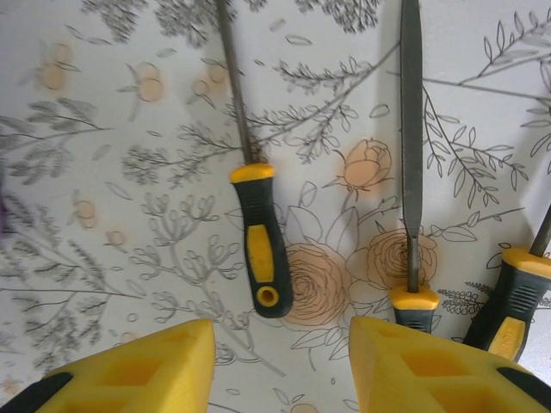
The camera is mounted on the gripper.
Can you measure point (205, 83) to point (149, 354)? Answer in millimeters. 101
distance from camera to point (392, 195)? Answer in millimeters. 126
What depth would a depth sensor at the camera report for point (149, 354)? Answer in millimeters. 70
Judge whether point (205, 83) lies more than 300 mm away from the camera. nope
Say the depth of point (470, 298). Answer in millimeters. 128
How far from the camera would you say point (195, 135) is? Answer in millimeters. 137
Distance of point (420, 94) from camera < 200 mm? yep
Give the depth of point (410, 308) relative to the camera. Answer in millimeters. 122
